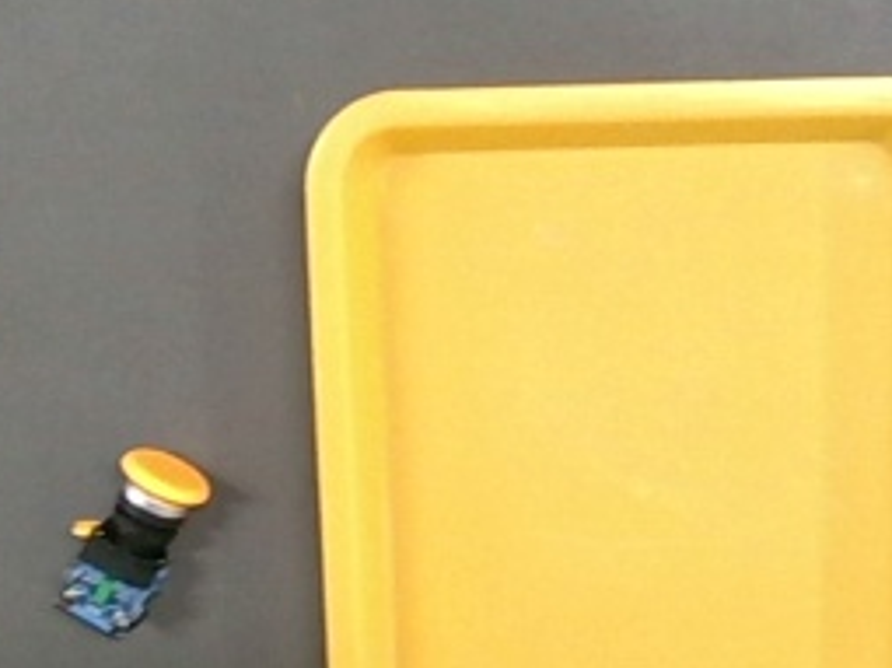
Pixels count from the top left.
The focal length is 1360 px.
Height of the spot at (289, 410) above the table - 0 mm
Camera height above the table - 574 mm
